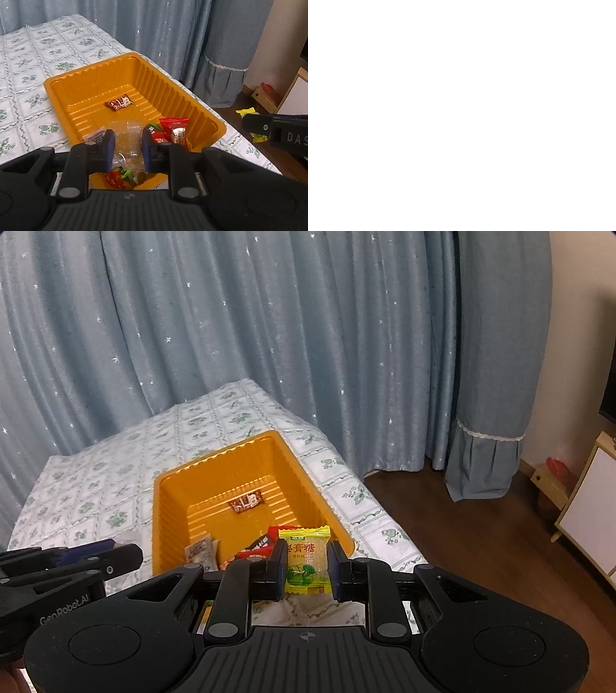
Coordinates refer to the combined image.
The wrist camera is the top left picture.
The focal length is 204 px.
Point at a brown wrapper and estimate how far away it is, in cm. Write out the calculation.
Location: (119, 102)
Edges: (108, 107), (130, 98)
Span in the image = sqrt((130 - 108)^2 + (107 - 98)^2) = 24 px
Real span ≈ 4.8 cm
Depth = focal length * real span / span in the image = 204 * 4.8 / 24 = 40.8 cm
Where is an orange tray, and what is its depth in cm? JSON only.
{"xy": [91, 78], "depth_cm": 42.1}
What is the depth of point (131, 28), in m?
1.06
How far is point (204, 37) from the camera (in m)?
1.38
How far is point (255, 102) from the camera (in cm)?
148.1
